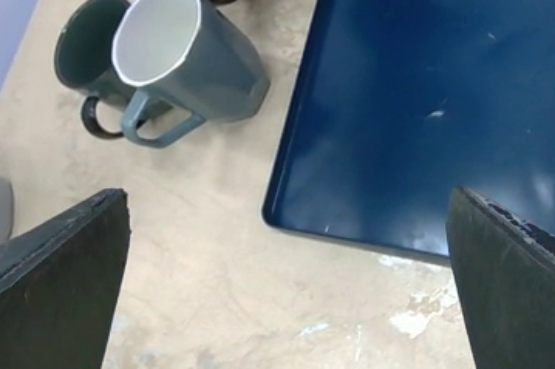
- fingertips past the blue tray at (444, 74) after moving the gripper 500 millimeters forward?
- Yep
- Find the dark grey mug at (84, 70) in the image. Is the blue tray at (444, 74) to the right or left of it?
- Right
